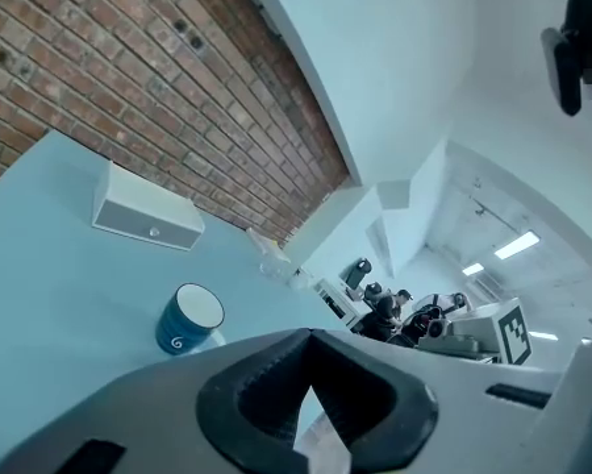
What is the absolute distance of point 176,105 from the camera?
1.608 ft

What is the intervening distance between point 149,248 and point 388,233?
84.85 inches

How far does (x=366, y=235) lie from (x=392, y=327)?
4.196 ft

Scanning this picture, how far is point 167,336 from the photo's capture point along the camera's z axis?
0.220 metres

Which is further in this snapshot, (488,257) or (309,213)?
(488,257)

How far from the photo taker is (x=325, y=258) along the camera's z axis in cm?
134.7

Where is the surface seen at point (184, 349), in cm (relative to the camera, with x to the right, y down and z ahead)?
(-15.2, 15.3, 23.1)

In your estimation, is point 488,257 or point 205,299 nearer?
point 205,299

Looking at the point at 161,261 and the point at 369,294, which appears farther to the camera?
the point at 369,294

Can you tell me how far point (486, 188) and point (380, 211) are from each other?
2.106 meters

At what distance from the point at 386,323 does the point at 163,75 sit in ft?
9.577

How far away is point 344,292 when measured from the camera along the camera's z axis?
160.7cm

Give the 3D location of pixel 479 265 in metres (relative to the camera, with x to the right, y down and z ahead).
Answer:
(4.063, 0.645, 3.412)

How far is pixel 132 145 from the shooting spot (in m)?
0.477

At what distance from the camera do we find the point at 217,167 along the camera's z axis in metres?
0.710

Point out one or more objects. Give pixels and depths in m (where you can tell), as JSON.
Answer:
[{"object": "mug", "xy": [186, 321], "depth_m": 0.213}, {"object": "white box", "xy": [149, 217], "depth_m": 0.348}, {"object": "brick wall", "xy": [78, 70]}]

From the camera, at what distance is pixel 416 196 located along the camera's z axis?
1.298 metres

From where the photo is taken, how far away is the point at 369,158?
1009 millimetres
